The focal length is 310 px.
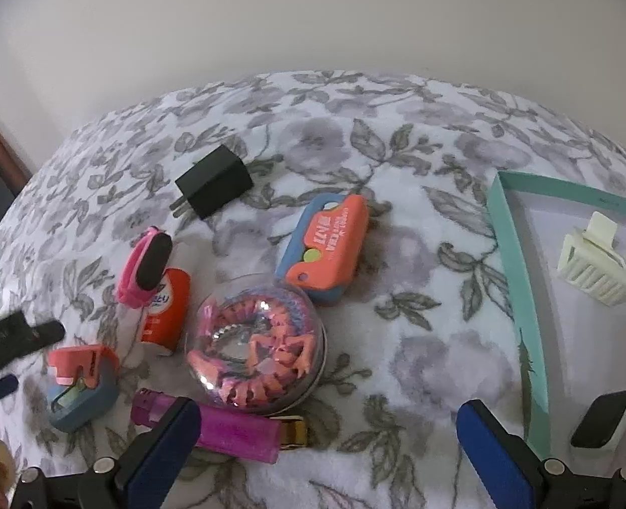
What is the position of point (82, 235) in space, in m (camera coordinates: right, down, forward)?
(-0.257, -0.034, 0.277)

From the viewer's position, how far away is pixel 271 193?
0.24 m

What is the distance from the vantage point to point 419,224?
7.88 inches

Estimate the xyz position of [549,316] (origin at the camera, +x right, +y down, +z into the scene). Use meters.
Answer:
(0.142, 0.031, 0.144)

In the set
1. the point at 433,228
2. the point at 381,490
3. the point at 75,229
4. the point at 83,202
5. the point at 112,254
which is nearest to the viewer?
the point at 381,490

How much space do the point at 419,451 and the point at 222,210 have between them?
218 millimetres

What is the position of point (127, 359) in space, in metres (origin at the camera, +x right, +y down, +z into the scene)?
(-0.131, 0.067, 0.178)

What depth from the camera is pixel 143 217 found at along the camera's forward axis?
0.864 ft

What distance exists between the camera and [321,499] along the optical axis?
0.376 ft

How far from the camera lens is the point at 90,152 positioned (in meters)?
0.43

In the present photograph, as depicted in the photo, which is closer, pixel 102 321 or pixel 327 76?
pixel 102 321

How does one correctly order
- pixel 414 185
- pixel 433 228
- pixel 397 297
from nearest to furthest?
pixel 397 297, pixel 433 228, pixel 414 185

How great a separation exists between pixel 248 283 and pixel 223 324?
0.03 m

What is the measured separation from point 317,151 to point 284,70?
247mm

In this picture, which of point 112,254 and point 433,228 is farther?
point 112,254

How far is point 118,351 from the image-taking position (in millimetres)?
183

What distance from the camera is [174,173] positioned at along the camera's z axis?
294 mm

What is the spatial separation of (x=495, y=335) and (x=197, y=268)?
19.9cm

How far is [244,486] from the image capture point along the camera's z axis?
0.403ft

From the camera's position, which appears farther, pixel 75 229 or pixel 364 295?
pixel 75 229

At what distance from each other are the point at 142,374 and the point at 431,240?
0.21 m

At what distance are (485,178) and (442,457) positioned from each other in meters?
0.21

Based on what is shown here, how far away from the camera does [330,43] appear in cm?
36.0
